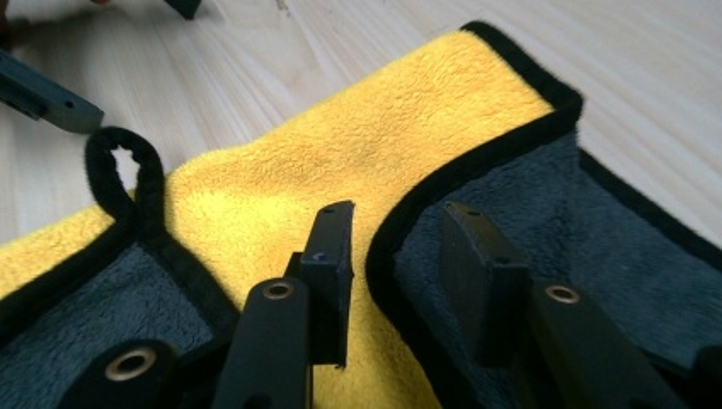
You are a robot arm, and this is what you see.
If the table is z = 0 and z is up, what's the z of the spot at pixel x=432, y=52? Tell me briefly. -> Measured up from the table, the spot at pixel x=432, y=52 is at 0.025 meters.
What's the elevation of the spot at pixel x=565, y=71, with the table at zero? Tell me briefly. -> Measured up from the table, the spot at pixel x=565, y=71 is at 0.000 meters.
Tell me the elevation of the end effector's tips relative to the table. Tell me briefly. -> The tool tip's height over the table is 0.032 meters.
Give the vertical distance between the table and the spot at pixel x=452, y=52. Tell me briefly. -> Measured up from the table, the spot at pixel x=452, y=52 is at 0.025 meters.
